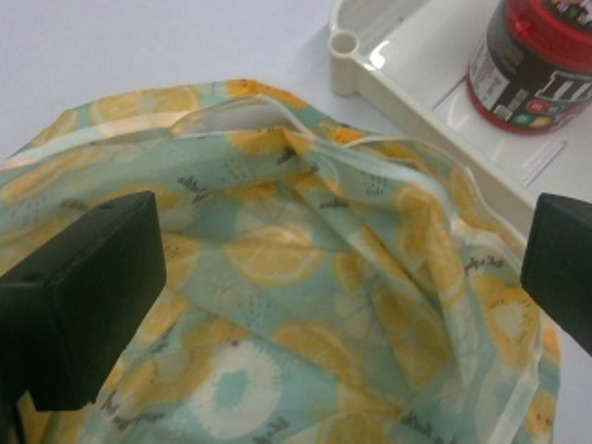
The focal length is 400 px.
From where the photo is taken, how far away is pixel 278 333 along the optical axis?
19.2cm

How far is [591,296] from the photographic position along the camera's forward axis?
0.073 meters

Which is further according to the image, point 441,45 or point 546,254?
point 441,45

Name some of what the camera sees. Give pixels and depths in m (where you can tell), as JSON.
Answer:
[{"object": "cloth", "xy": [295, 269], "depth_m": 0.193}, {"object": "can", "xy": [563, 63], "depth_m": 0.156}, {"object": "tray", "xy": [369, 63]}]

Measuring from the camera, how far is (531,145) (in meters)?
0.213

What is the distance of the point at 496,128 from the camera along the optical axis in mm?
217

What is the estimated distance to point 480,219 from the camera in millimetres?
171

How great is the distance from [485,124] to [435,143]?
50mm

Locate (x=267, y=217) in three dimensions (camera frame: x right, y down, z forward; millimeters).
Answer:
(-14, -2, 211)

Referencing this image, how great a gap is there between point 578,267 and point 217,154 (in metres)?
0.138

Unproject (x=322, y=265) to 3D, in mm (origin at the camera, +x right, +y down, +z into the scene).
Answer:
(13, 21, 195)

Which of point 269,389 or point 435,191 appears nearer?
point 435,191

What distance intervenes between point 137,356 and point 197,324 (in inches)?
1.40

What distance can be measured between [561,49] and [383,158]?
0.080m

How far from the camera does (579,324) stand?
76 mm

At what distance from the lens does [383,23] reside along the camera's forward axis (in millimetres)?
241

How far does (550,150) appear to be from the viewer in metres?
0.211

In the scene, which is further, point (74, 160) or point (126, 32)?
point (126, 32)
